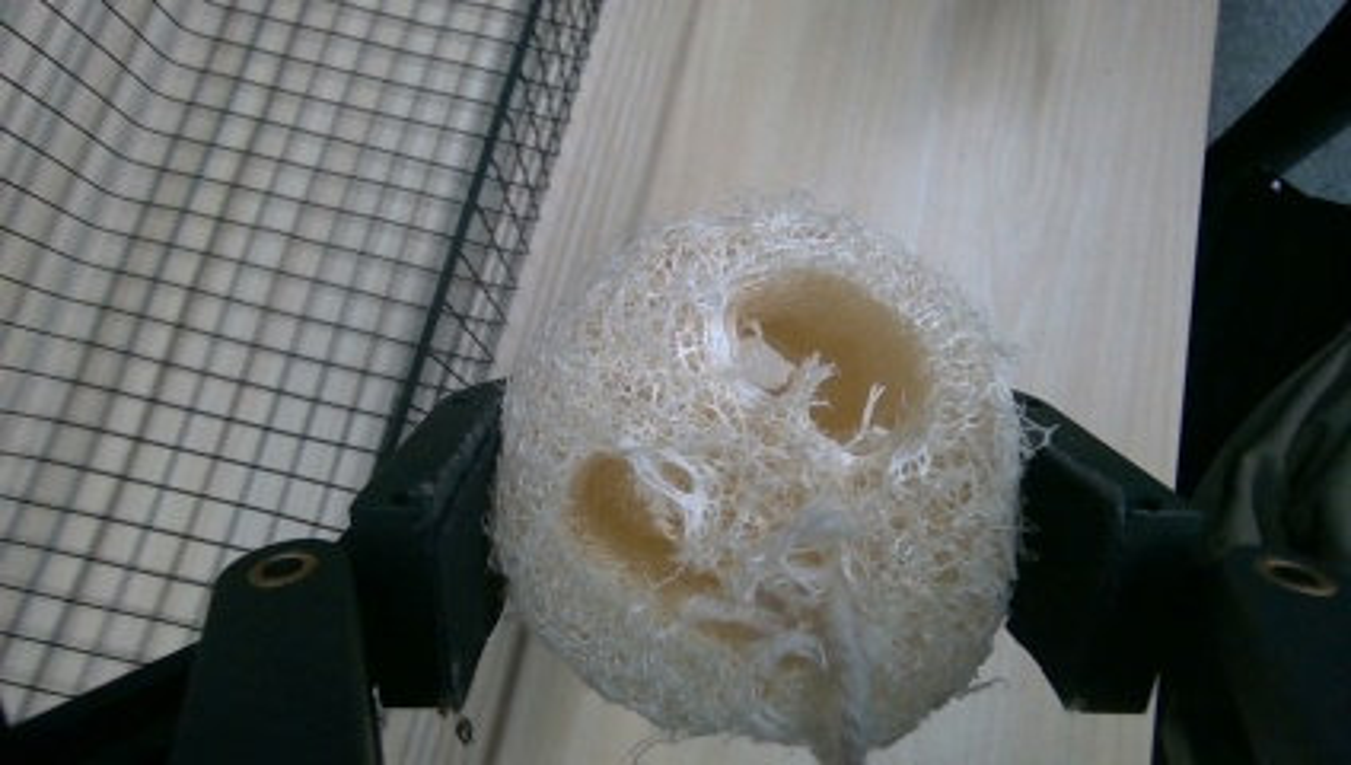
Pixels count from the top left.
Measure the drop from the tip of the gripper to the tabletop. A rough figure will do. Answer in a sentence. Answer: The tips are 0.12m up.
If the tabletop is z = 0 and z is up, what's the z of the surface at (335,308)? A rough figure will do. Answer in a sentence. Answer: It's 0.00m up.
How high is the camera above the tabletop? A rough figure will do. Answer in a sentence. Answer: The camera is at 0.24m.
